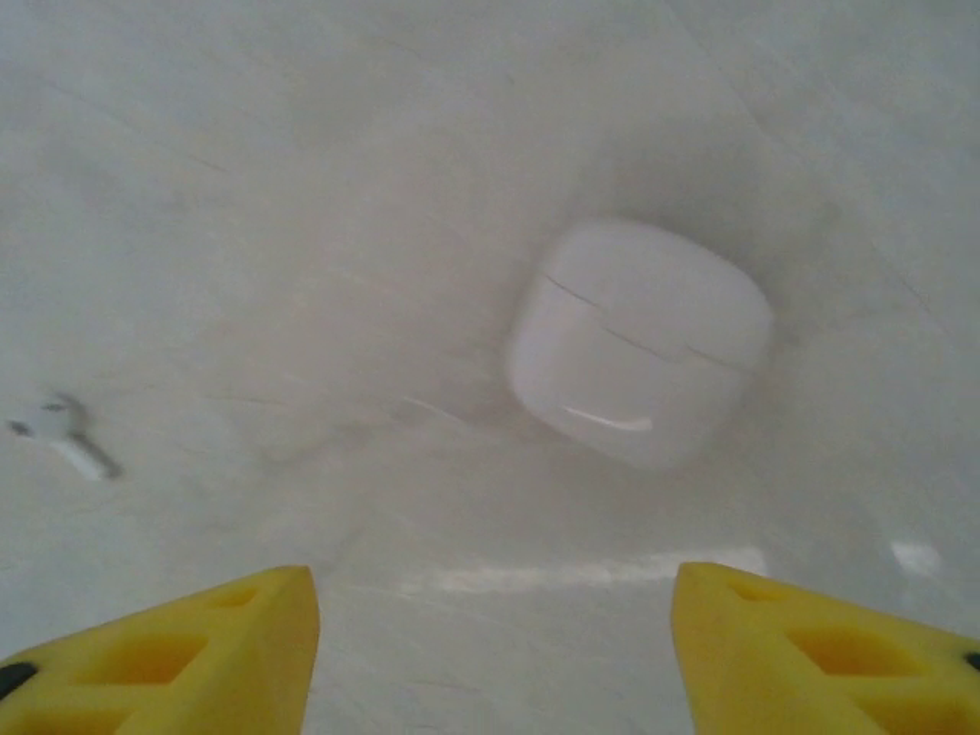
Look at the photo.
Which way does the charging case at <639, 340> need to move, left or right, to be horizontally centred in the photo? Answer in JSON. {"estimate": "left"}
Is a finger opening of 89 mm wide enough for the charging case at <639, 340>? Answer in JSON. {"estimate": true}
